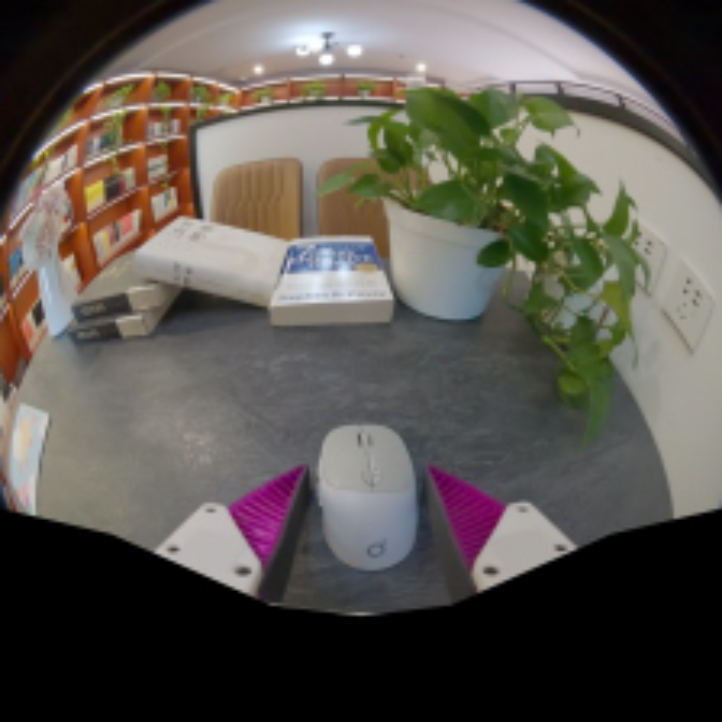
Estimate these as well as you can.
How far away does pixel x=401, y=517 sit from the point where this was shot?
15 cm
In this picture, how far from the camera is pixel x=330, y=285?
33 cm
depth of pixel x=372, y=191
25 cm
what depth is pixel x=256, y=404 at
24 cm
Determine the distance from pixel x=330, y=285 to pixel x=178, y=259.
20 cm
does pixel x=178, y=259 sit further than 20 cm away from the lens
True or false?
True
